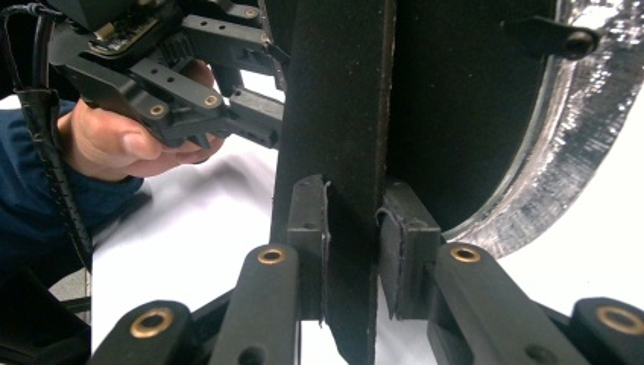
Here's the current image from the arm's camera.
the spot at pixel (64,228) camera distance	27.2 cm
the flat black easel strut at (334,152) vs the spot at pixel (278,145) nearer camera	The flat black easel strut at (334,152)
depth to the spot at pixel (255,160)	26.2 cm
